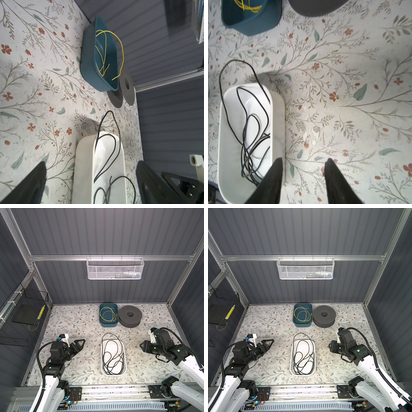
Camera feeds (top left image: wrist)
Relative to the camera, the tray at [85, 168] sits at a depth of 0.240 m.
To bring the tool in line with the tray at [85, 168], nudge it left.
